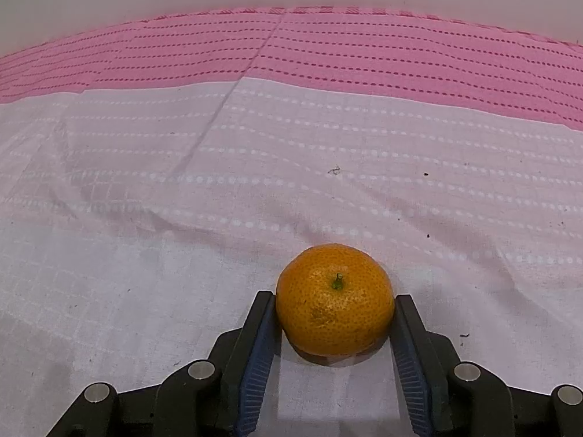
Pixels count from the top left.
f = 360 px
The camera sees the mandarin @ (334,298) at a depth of 10.0 cm.
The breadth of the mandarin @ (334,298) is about 3.6 cm.
